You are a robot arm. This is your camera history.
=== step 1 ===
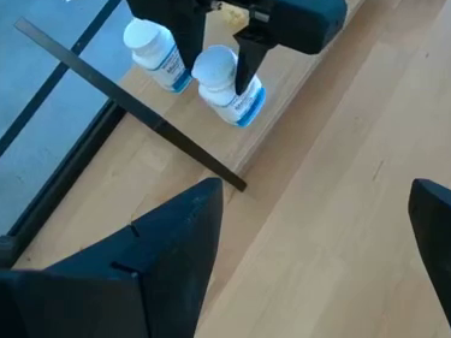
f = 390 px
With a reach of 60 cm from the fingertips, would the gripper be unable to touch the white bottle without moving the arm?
no
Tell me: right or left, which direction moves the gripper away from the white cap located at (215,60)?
right
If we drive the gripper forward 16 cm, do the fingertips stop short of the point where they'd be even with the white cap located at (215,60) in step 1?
yes
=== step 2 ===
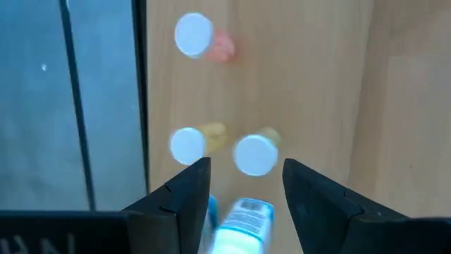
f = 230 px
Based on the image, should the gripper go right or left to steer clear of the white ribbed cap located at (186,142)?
right
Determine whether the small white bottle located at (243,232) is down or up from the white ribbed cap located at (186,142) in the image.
down
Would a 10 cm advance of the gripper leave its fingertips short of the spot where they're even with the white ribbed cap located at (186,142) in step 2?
no
